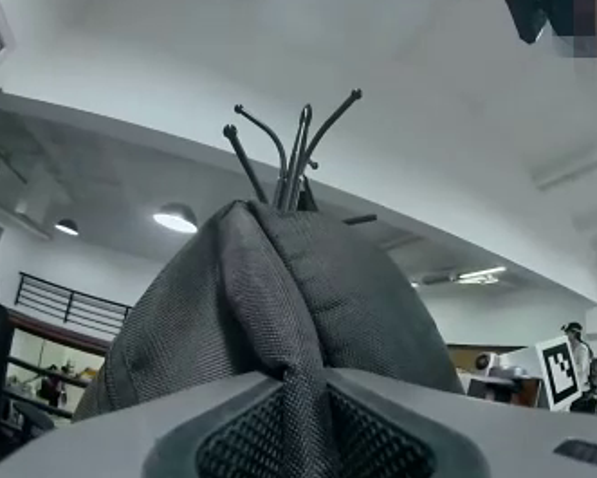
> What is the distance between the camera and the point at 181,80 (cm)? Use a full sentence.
Relative to the camera, the point at 181,80 sits at a depth of 159.5 cm.
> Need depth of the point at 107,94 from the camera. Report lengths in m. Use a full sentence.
The point at 107,94 appears at a camera distance of 1.375 m.
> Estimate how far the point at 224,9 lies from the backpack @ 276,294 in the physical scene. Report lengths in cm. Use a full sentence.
The estimated distance from the point at 224,9 to the backpack @ 276,294 is 255.5 cm.
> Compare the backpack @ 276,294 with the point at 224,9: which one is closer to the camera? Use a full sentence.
In the comparison between the backpack @ 276,294 and the point at 224,9, the closer to the camera is the backpack @ 276,294.
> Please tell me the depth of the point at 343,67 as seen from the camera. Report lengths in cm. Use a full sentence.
The camera sees the point at 343,67 at a depth of 210.7 cm.
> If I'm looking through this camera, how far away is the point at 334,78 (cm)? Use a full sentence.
The camera sees the point at 334,78 at a depth of 204.8 cm.
